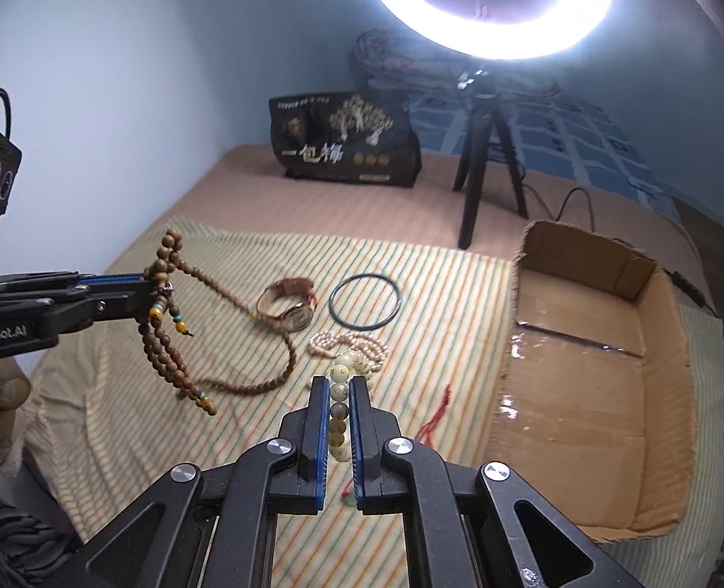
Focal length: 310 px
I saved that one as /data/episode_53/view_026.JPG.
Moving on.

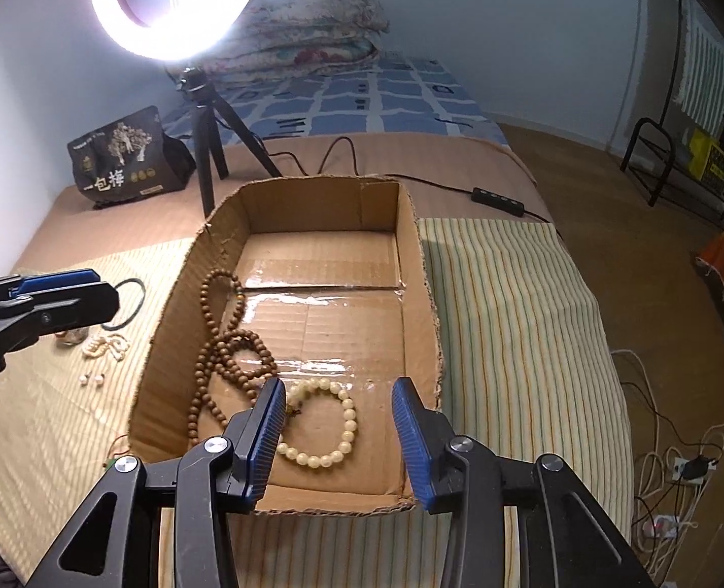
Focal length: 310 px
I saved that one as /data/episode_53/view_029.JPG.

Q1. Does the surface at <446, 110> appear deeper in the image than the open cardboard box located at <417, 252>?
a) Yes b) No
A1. a

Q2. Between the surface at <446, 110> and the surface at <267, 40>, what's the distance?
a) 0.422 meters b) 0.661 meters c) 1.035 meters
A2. b

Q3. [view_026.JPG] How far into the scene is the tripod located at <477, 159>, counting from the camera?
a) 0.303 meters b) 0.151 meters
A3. a

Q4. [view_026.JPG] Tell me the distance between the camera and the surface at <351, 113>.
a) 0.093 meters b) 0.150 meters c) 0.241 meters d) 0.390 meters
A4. d

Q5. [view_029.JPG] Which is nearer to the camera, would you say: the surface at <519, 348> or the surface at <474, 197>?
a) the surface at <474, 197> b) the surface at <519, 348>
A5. b

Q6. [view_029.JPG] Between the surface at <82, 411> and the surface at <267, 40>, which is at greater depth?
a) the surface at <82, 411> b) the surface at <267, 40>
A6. b

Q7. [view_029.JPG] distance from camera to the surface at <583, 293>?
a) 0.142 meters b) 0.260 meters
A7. b

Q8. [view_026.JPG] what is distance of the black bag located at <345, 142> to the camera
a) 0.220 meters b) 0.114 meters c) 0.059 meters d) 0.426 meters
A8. d

